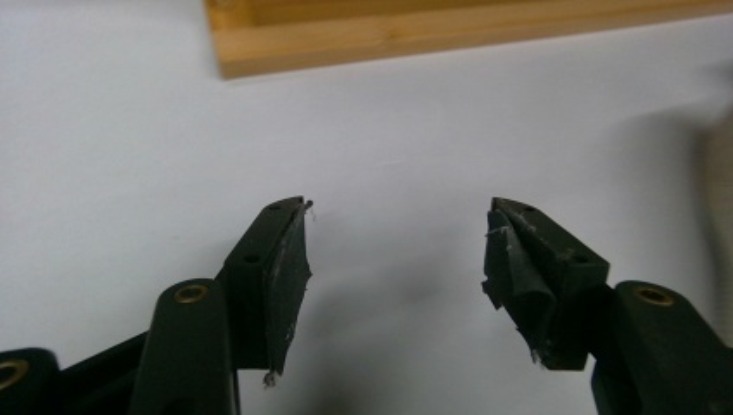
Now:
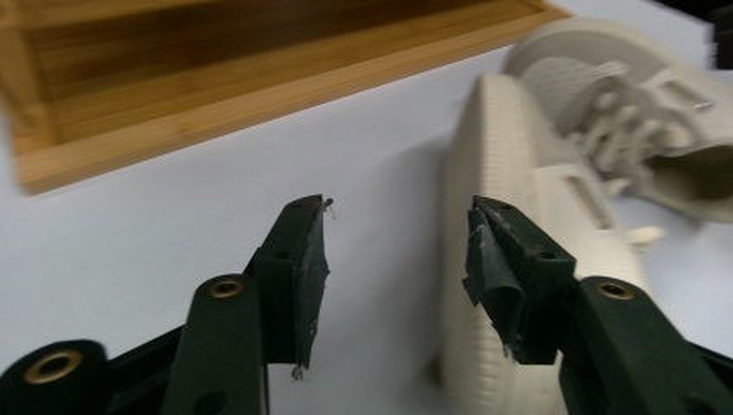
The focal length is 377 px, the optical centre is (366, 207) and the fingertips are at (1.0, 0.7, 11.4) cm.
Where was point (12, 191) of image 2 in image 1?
[205, 70]
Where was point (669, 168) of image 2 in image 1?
out of view
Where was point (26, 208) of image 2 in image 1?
[219, 94]
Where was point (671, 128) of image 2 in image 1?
out of view
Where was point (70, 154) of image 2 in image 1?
[266, 40]
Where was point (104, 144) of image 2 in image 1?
[303, 35]
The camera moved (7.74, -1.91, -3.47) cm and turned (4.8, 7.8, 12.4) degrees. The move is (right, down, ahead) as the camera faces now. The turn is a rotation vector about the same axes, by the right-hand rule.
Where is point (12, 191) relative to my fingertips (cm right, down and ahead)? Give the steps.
Same point in image 1: (205, 70)
Lens distortion: small
With the camera's turn undone = (205, 70) rotated by (-4.8, -7.8, -12.4) degrees = (121, 141)
Disparity in x = 121 − 12 = 109 px
Pixels from centre = 121 − 366 = -245 px
Depth = (focal length × move right − pixels from centre × move ahead) / disparity = (377 × 7.74 − (-245) × (-3.47)) / 109 = (2917.98 − 850.15) / 109 = 2067.83 / 109 = 19.0 cm
Right of the camera ≈ -18.0 cm
Down from the camera ≈ -0.9 cm
Offset = (right, down, depth) − fingertips = (-18.0, -0.9, 19.0) − (1.0, 0.7, 11.4) = (-19.0, -1.6, 7.6) cm
Between the fingers? no
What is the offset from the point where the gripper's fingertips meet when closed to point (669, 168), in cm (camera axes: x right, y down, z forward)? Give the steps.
Same point in image 1: out of view, so can't triangulate
Estimated depth ≈ 25.0 cm
Right of the camera ≈ 20.4 cm
Down from the camera ≈ -2.6 cm
Offset = (right, down, depth) − fingertips = (20.4, -2.6, 25.0) − (1.0, 0.7, 11.4) = (19.4, -3.3, 13.6) cm
Between the fingers? no
